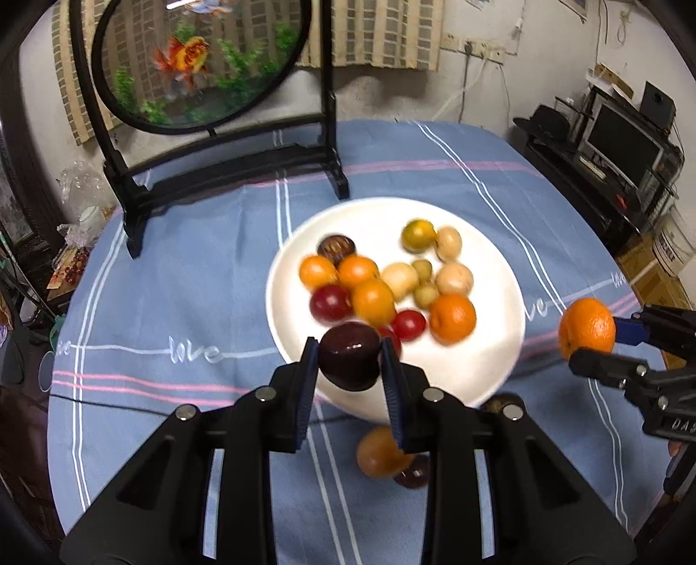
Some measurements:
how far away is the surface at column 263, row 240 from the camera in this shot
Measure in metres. Roughly 0.320 meters.
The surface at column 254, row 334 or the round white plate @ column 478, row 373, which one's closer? The round white plate @ column 478, row 373.
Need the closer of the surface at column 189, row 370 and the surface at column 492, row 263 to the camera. The surface at column 189, row 370.
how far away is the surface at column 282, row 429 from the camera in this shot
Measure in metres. Roughly 0.067 meters.
